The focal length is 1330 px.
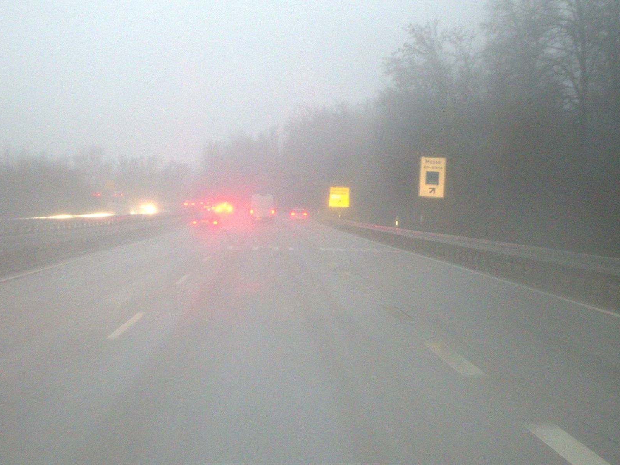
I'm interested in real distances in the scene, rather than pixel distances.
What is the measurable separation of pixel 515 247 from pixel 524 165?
377 cm

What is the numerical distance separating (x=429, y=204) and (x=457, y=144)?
3035mm

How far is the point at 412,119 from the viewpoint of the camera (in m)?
61.7

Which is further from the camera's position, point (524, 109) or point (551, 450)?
point (524, 109)

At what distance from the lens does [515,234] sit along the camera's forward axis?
61466 millimetres

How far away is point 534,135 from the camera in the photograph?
61.4m

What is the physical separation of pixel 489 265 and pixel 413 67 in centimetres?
976

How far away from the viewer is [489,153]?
61540 mm

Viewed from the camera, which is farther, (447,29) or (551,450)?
(447,29)

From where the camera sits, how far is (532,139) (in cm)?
6123

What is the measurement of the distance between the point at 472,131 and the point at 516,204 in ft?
12.8

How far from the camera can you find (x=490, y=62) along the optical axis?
61139 millimetres

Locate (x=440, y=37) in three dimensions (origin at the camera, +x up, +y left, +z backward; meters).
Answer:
(8.92, -6.00, -61.30)

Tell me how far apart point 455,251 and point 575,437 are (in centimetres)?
5305

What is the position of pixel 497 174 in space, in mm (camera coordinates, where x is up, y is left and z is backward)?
(2668, -8697, -61630)

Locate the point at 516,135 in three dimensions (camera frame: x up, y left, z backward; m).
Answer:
(4.44, -9.52, -61.36)

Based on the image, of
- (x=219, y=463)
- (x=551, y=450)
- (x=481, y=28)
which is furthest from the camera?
(x=481, y=28)

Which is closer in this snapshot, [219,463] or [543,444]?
[219,463]

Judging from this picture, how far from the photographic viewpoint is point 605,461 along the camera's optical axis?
819 centimetres

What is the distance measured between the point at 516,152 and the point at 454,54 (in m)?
5.33

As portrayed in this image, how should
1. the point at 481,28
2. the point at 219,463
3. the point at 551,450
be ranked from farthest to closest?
the point at 481,28 → the point at 551,450 → the point at 219,463

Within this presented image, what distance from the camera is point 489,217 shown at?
61589 mm

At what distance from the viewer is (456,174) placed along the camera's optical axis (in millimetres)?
61823
